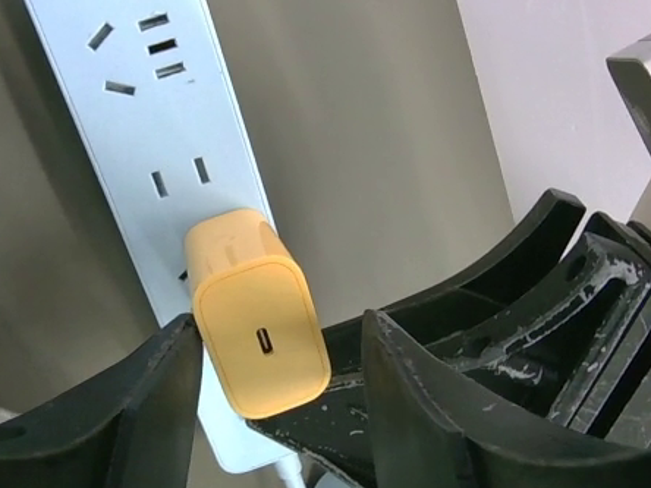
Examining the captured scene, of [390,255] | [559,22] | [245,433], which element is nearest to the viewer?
[245,433]

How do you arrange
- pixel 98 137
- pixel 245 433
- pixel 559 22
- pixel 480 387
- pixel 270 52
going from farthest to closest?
pixel 559 22 > pixel 270 52 > pixel 245 433 > pixel 98 137 > pixel 480 387

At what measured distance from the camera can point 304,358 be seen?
0.468ft

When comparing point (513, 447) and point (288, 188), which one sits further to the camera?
point (288, 188)

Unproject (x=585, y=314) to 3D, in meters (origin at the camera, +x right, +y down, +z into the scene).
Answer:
(0.066, 0.018, 0.151)

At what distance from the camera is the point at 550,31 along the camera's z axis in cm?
40.6

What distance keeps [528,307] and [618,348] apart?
0.023 metres

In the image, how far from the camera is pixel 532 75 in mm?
434

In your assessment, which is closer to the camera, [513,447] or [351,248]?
[513,447]

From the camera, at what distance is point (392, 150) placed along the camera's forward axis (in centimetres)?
30.9

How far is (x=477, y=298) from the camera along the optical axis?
205 millimetres

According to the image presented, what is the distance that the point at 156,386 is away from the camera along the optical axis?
0.094m

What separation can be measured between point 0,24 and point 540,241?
17.8 cm

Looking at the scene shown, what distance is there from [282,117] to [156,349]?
0.492 feet

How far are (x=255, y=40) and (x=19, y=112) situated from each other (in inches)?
4.02

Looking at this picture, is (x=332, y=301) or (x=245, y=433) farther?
(x=332, y=301)

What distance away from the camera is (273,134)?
0.775 feet

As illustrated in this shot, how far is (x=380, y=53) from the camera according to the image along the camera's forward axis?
0.969 ft

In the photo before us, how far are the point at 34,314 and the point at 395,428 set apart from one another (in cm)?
11.4

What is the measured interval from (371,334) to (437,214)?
0.774 feet

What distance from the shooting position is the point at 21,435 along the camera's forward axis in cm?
6.7

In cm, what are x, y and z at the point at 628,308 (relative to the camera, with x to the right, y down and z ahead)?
(7.3, 1.6, 14.4)

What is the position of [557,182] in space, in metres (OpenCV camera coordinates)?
(0.191, -0.051, 0.489)
